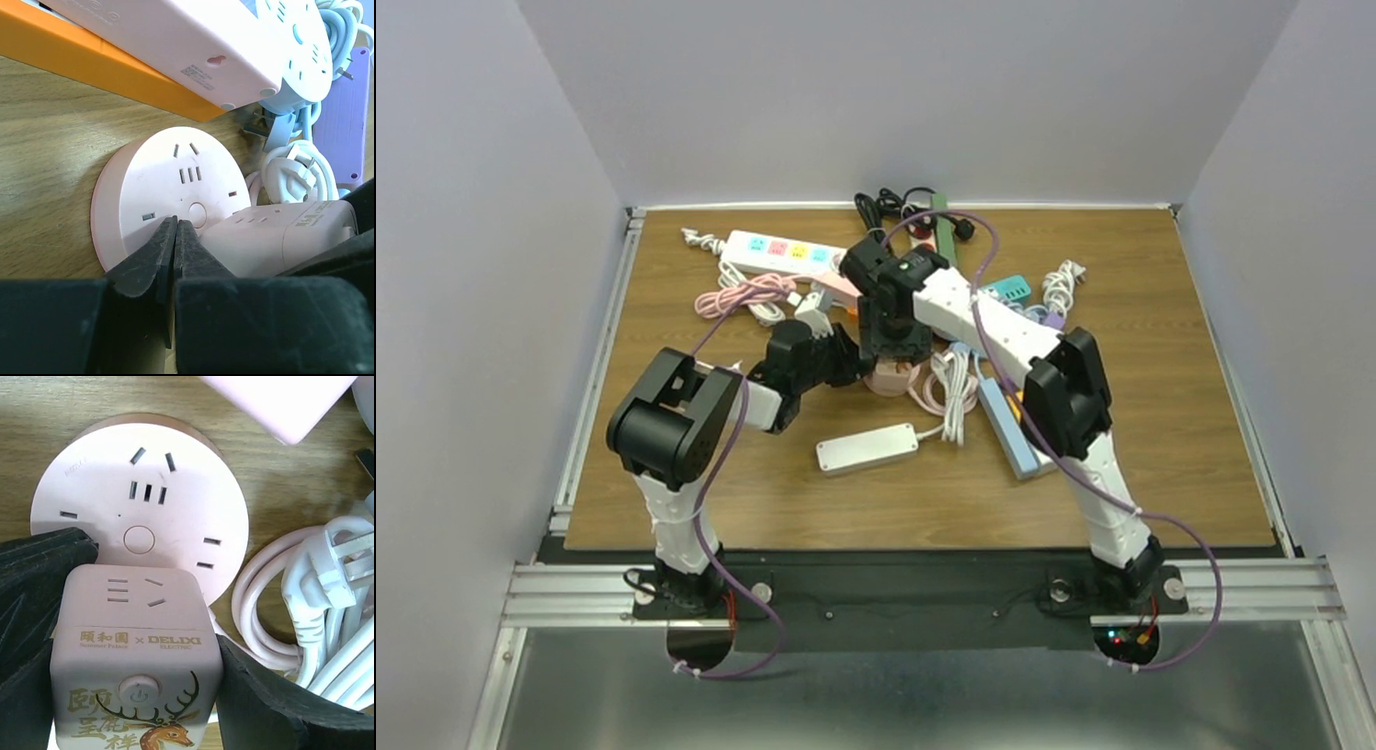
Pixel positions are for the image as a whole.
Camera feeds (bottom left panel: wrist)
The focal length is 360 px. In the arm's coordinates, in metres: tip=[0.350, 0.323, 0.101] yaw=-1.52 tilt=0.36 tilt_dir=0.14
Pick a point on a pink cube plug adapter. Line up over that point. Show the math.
Pink cube plug adapter: pixel (138, 670)
Where the gripper would land: (136, 646)
Gap right in the picture: about 0.004 m
Gap up in the picture: about 0.016 m (as if seen from straight overhead; perspective puts the point's pixel below the landing spot)
Picture right, in the arm's axes = (cos(yaw), sin(yaw)) = (cos(-1.52), sin(-1.52)) = (0.051, -0.999)
Picture up, in the arm's axes = (-sin(yaw), cos(yaw)) = (0.999, 0.051)
Move = gap right * picture right + gap up * picture up = 0.004 * (0.051, -0.999) + 0.016 * (0.999, 0.051) = (0.016, -0.003) m
Target = tip + move = (0.350, 0.323) + (0.016, -0.003) = (0.366, 0.320) m
Distance to move = sqrt(0.016^2 + (-0.003)^2) = 0.016 m
Lined up before the move (within 0.02 m)? 0.016 < 0.02, so yes
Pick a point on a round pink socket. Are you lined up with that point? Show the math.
Round pink socket: pixel (138, 495)
Where the gripper would land: (136, 646)
Gap right in the picture: about 0.001 m
Gap up in the picture: about 0.052 m
Picture right, in the arm's axes = (cos(yaw), sin(yaw)) = (cos(-1.52), sin(-1.52)) = (0.051, -0.999)
Picture up, in the arm's axes = (-sin(yaw), cos(yaw)) = (0.999, 0.051)
Move = gap right * picture right + gap up * picture up = 0.001 * (0.051, -0.999) + 0.052 * (0.999, 0.051) = (0.052, 0.002) m
Target = tip + move = (0.350, 0.323) + (0.052, 0.002) = (0.402, 0.325) m
Distance to move = sqrt(0.052^2 + 0.002^2) = 0.052 m
Lined up (within 0.02 m)? 0.052 >= 0.02, so no
